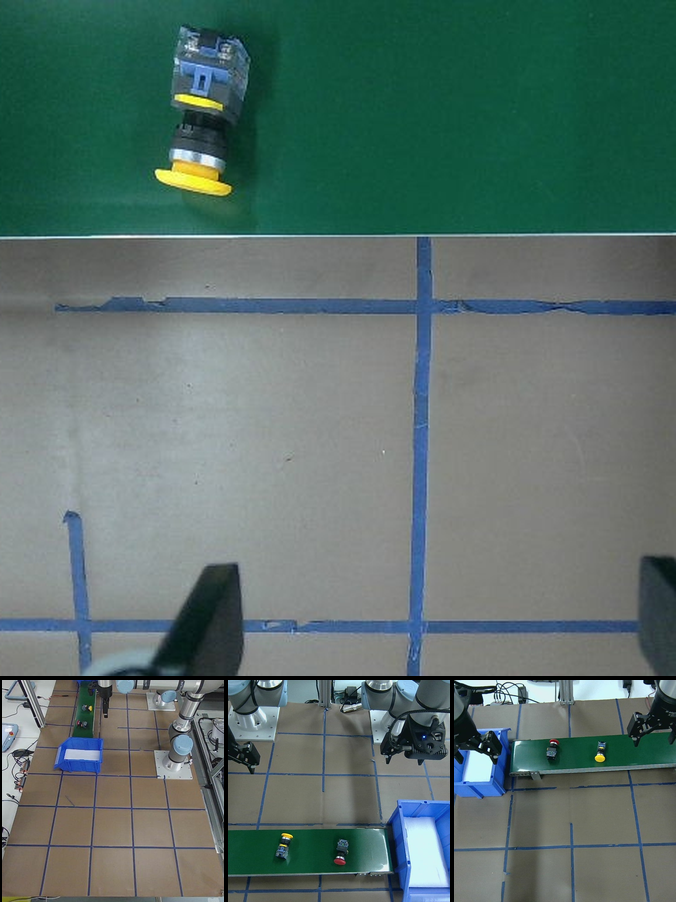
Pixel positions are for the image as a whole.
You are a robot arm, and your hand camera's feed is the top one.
For the fingers to line up with the yellow button @ [202, 127], the hand should shift 4.3 inches to the left.
Looking down the gripper's axis, the fingertips are behind the yellow button @ [202, 127] by 7.7 inches.
